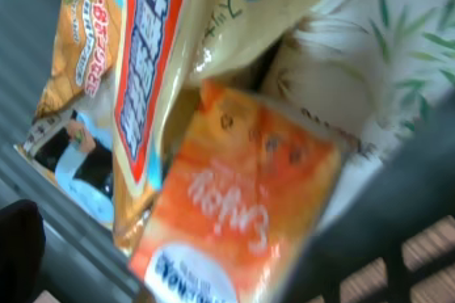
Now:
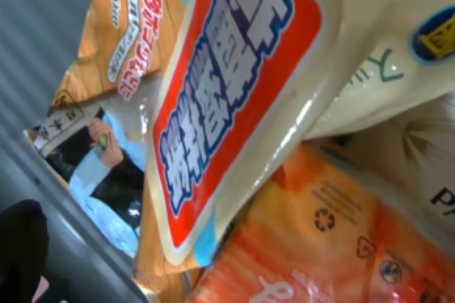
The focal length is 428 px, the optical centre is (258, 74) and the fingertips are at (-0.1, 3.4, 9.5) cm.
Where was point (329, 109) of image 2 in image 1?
[209, 44]
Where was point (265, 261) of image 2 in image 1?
[195, 162]
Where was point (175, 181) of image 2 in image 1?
[131, 139]
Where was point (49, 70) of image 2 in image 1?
[25, 87]
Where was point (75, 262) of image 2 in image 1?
[55, 258]
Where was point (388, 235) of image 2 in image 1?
[268, 124]
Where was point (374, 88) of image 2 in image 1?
[230, 24]
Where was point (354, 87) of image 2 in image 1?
[221, 28]
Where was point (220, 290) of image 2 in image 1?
[170, 192]
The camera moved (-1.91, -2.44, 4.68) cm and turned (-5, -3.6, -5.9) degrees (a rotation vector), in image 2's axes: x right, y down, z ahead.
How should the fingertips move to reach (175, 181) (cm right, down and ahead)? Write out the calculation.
Match in image 1: (131, 139)
Lens distortion: small
Without the rotation = (131, 139) rotated by (5, 3.6, 5.9) degrees = (157, 89)
Disparity in y = 89 - 181 = -92 px
Pixels from centre = 89 - 74 = 15 px
Depth = (focal length · move down - pixels from centre · move ahead) / disparity = (428 · (-2.44) - 15 · 4.68) / (-92) = (-1044.32 - 70.2) / (-92) = -1114.52 / (-92) = 12.1 cm
Right of the camera = (x - centre x) · depth / focal length = (175 - 258) · 12.1 / 428 = -2.3 cm
Down from the camera = (y - centre y) · depth / focal length = (181 - 74) · 12.1 / 428 = 3.0 cm
From the fingertips = (right, down, depth) - fingertips = (-2.3, 3.0, 12.1) - (-0.1, 3.4, 9.5) = (-2.2, -0.4, 2.6) cm
Between the fingers? no
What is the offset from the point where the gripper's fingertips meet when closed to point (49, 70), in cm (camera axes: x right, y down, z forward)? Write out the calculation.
Match in image 1: (25, 87)
Lens distortion: small
Without the rotation = (25, 87) rotated by (5, 3.6, 5.9) degrees = (60, 28)
Disparity in y = 28 - 70 = -42 px
Pixels from centre = 28 - 74 = -46 px
Depth = (focal length · move down - pixels from centre · move ahead) / disparity = (428 · (-2.44) - (-46) · 4.68) / (-42) = (-1044.32 - (-215.28)) / (-42) = -829.04 / (-42) = 19.7 cm
Right of the camera = (x - centre x) · depth / focal length = (49 - 258) · 19.7 / 428 = -9.6 cm
Down from the camera = (y - centre y) · depth / focal length = (70 - 74) · 19.7 / 428 = -0.2 cm
From the fingertips = (right, down, depth) - fingertips = (-9.6, -0.2, 19.7) - (-0.1, 3.4, 9.5) = (-9.5, -3.6, 10.2) cm
Between the fingers? no
